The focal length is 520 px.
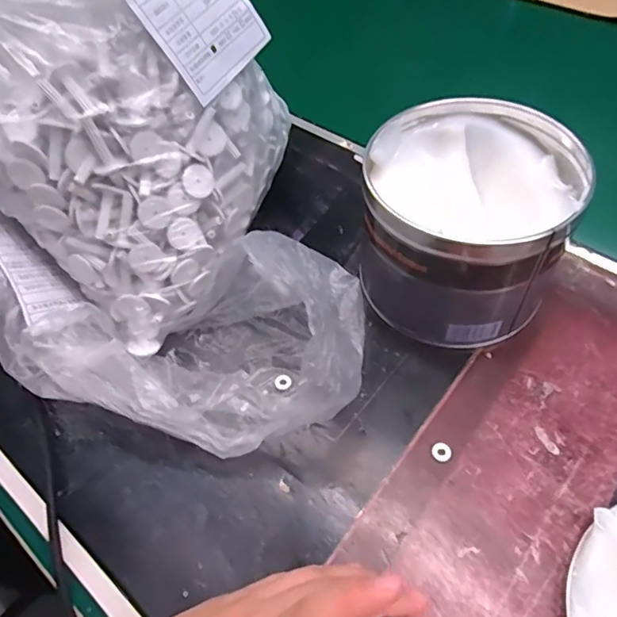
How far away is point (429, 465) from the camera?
11.70 inches

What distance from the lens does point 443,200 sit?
35.3 cm

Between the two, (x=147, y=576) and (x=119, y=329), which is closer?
(x=147, y=576)

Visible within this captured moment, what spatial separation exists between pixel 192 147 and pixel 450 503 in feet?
0.835

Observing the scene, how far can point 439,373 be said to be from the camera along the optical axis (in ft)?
1.092

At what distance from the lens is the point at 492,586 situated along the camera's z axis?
0.261 meters

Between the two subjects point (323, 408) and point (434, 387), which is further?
point (434, 387)

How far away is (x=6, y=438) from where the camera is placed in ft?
1.072

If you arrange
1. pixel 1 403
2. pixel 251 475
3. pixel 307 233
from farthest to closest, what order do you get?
pixel 307 233, pixel 1 403, pixel 251 475

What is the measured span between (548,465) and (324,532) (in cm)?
13.2

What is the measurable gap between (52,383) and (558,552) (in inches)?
11.72

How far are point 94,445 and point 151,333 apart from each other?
77mm

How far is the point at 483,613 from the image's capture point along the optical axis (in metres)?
0.254

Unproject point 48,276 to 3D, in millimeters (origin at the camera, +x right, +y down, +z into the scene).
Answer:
(-171, -21, 341)

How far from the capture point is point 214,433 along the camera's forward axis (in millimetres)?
307

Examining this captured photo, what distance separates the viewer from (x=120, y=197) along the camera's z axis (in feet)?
0.996

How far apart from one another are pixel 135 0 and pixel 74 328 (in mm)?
194

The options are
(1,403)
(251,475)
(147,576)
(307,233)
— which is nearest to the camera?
(147,576)

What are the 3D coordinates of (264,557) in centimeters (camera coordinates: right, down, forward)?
(-2.4, 13.4, 27.8)

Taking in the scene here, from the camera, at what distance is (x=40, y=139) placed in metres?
0.284

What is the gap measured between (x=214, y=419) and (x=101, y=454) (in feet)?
0.238

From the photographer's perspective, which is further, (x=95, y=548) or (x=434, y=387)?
(x=434, y=387)

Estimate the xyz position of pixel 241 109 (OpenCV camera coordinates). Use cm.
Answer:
(-4.3, -12.7, 32.8)
